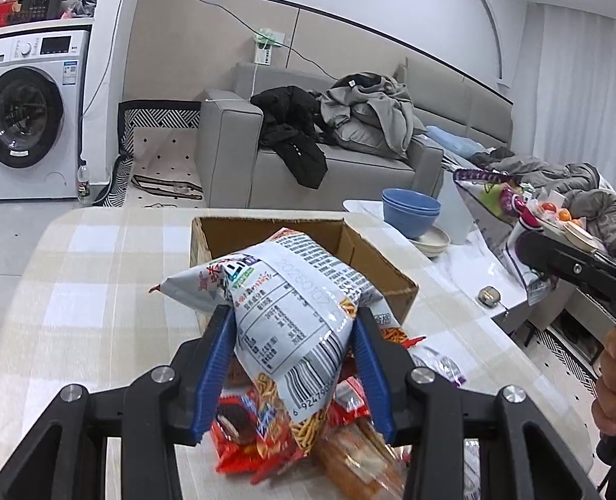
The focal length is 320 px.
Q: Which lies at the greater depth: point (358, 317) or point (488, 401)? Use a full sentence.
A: Between point (358, 317) and point (488, 401), the more distant from the lens is point (358, 317).
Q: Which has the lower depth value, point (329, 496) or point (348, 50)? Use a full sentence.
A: When point (329, 496) and point (348, 50) are compared by distance to the camera, the closer is point (329, 496).
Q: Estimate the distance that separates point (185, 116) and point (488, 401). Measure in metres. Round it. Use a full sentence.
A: Measured point to point, point (185, 116) and point (488, 401) are 2.2 meters apart.
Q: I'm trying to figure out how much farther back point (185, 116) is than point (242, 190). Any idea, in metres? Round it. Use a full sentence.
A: Subtracting the depth of point (242, 190) from that of point (185, 116) gives 0.3 meters.
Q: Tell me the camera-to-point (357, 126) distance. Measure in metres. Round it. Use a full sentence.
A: Seen from the camera, point (357, 126) lies at a depth of 2.1 meters.
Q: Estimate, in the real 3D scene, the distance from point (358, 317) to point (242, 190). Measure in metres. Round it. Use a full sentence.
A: The distance separating point (358, 317) and point (242, 190) is roughly 1.6 meters.
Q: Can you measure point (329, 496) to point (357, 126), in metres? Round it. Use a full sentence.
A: The vector from point (329, 496) to point (357, 126) has a length of 2.2 meters.
